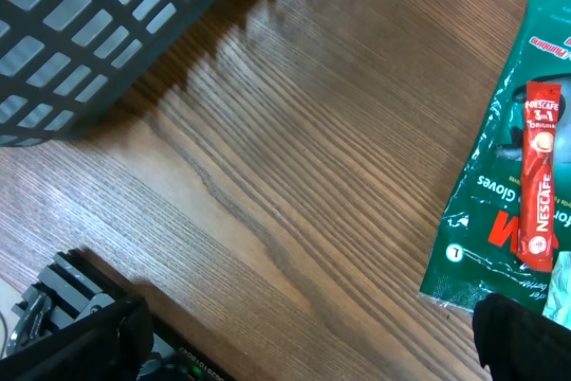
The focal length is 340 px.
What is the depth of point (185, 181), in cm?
29.9
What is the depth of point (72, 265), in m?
0.278
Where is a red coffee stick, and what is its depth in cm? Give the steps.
Position in the image: (544, 93)
Endpoints: (534, 268), (543, 83)
Size in the image = sqrt((543 - 534)**2 + (268 - 83)**2) = 185 px
Actual size ~ 15.3 cm
Depth = focal length * actual size / size in the image = 340 * 15.3 / 185 = 28.1 cm
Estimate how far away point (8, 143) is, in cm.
22.7
